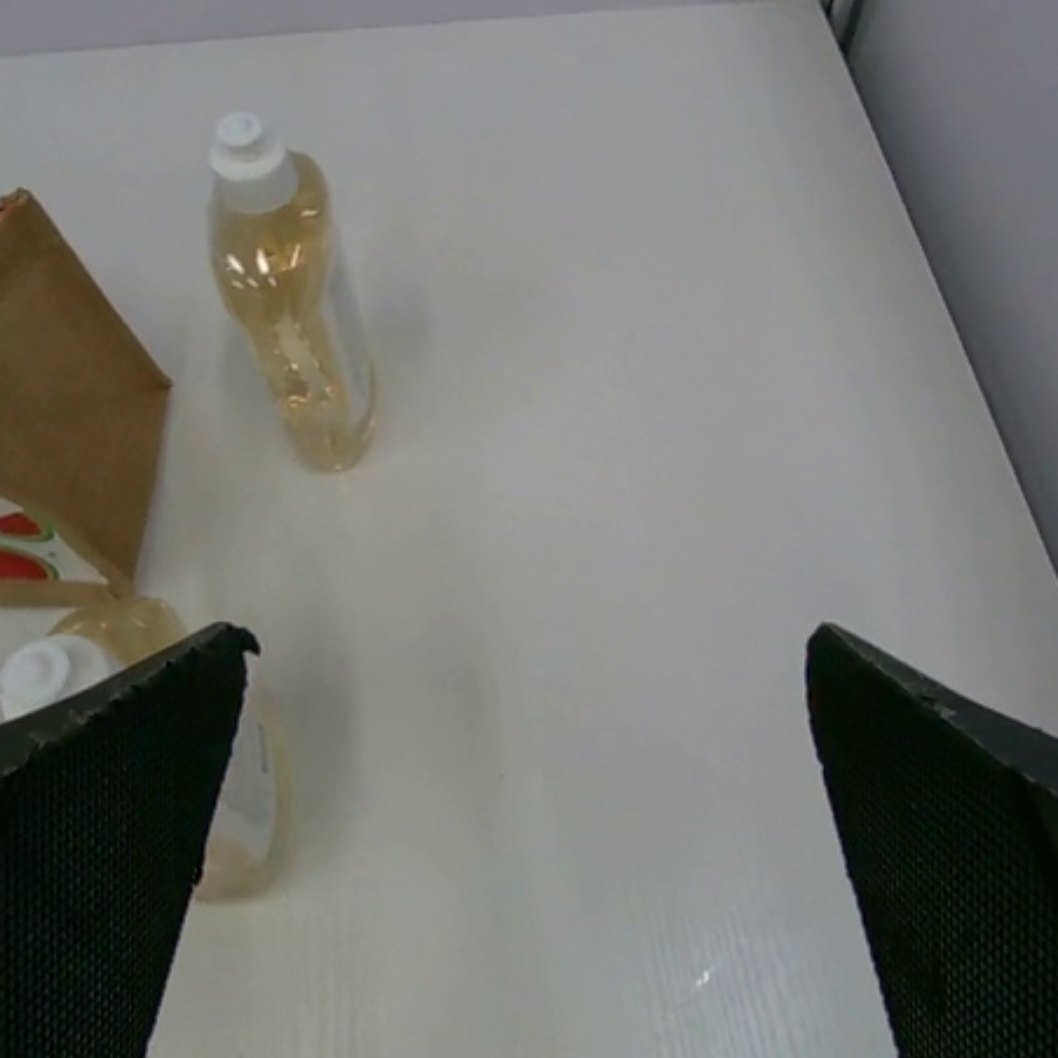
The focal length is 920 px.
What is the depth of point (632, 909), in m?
0.395
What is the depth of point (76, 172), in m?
0.596
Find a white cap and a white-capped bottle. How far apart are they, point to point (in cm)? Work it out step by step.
White cap: at (252, 163), depth ~ 35.1 cm
White-capped bottle: at (97, 641), depth ~ 27.2 cm
Difference across the image ~ 17.4 cm
Depth difference = 35.1 - 27.2 = 7.9 cm
Total distance = sqrt(difference across the image**2 + depth difference**2) = sqrt(17.4**2 + 7.9**2) = 19.1 cm
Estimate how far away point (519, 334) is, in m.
0.537
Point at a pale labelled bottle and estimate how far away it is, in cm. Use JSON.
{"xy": [273, 238], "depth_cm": 36.8}
